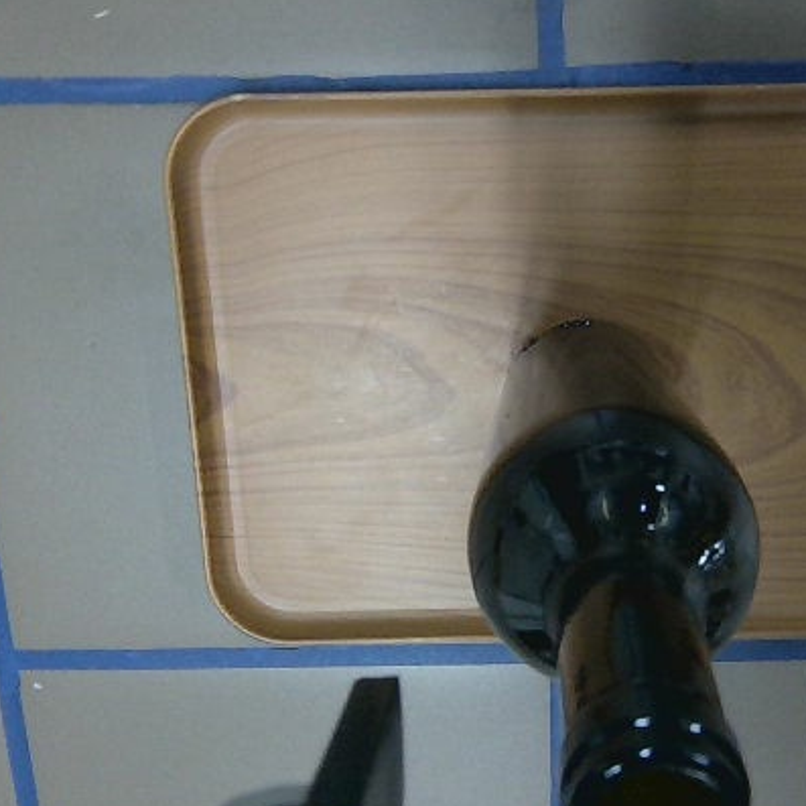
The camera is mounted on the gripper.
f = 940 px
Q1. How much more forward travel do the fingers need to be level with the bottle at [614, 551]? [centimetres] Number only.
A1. 4.1

